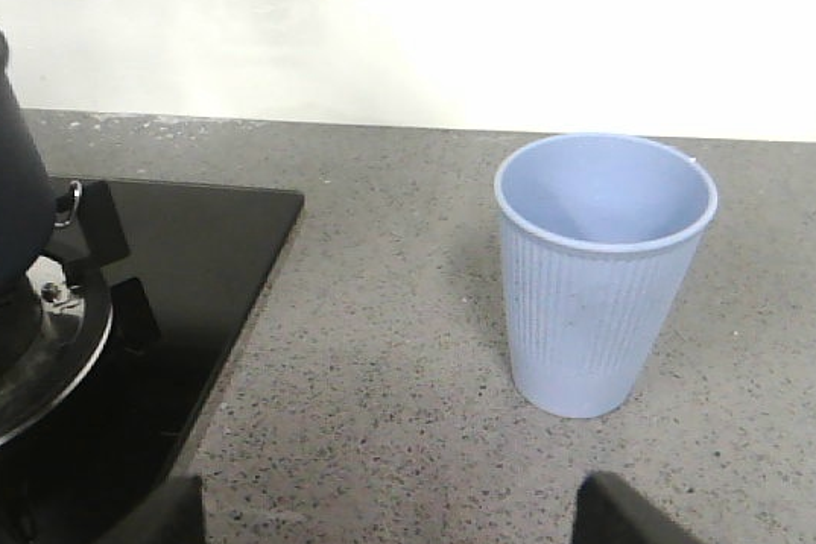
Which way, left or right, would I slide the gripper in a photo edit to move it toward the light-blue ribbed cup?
right
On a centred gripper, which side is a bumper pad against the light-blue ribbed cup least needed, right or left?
left
